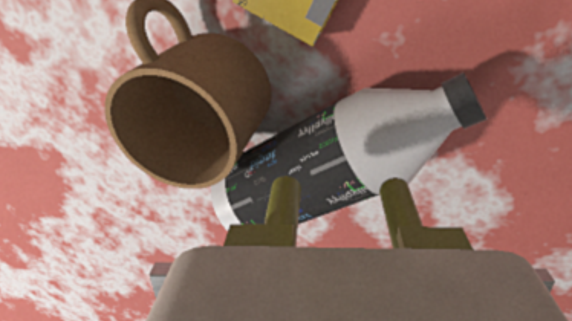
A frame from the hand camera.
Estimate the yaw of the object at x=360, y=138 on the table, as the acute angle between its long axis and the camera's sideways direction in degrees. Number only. 38
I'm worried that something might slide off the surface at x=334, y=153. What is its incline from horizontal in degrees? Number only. 32
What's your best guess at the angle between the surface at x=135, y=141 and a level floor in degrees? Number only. 90
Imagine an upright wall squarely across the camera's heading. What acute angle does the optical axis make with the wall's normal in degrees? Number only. 50
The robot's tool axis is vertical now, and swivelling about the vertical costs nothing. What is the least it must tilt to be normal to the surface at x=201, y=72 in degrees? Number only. 90
